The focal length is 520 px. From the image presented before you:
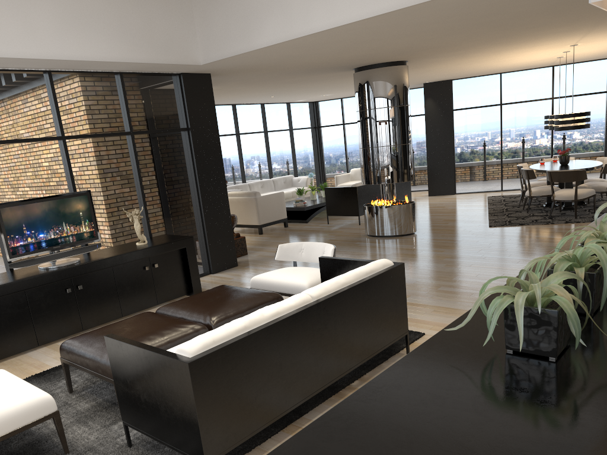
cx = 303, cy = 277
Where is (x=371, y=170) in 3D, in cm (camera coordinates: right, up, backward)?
(112, 176, -859)

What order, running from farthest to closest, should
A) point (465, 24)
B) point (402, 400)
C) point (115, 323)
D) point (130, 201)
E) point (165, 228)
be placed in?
point (165, 228) → point (130, 201) → point (465, 24) → point (115, 323) → point (402, 400)

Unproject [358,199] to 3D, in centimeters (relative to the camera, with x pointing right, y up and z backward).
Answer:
(107, 152, -1014)

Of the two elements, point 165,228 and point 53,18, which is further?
point 165,228

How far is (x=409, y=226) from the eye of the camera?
869 cm

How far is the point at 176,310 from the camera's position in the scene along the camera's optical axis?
4426 millimetres

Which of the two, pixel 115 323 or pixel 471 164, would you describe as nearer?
pixel 115 323

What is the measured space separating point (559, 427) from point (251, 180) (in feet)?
41.7

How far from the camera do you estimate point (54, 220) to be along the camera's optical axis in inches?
213

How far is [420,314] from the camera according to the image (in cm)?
499

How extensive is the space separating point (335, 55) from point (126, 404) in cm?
544

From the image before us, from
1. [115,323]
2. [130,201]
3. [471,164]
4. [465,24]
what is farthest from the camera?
[471,164]

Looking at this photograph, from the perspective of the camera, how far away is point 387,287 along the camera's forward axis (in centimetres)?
382

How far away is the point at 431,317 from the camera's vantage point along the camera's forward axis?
16.1 feet

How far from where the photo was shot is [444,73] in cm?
1087

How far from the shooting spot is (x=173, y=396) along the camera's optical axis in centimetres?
270

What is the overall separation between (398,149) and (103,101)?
445 cm

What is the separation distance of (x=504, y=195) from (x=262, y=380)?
10712 millimetres

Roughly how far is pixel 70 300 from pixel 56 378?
1.22 metres

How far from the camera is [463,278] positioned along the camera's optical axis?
19.7ft

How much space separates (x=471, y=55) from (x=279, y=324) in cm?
722

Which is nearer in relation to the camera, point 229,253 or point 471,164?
point 229,253

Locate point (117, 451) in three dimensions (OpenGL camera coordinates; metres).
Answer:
(-1.14, -1.06, -3.20)
